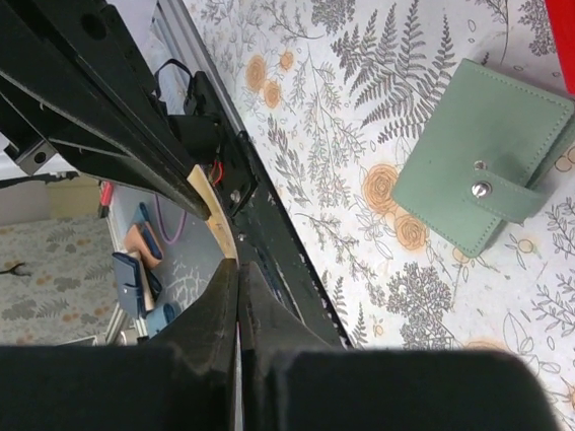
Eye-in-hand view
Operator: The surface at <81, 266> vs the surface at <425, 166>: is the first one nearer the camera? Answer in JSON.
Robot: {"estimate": false}
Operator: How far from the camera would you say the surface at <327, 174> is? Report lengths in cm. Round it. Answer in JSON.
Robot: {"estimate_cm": 41}
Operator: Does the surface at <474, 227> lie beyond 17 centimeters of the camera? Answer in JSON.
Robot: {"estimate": true}
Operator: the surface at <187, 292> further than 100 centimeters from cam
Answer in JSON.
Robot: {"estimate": false}
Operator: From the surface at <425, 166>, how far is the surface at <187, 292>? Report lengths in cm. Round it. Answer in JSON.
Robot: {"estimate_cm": 47}
